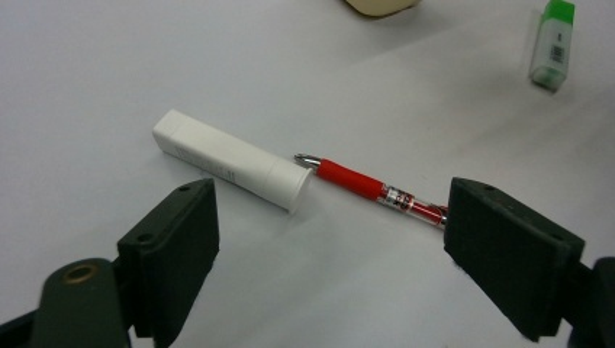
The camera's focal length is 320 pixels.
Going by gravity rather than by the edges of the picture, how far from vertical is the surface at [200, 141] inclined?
85°
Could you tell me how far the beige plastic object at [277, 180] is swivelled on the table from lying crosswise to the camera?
26°
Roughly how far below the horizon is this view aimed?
59°
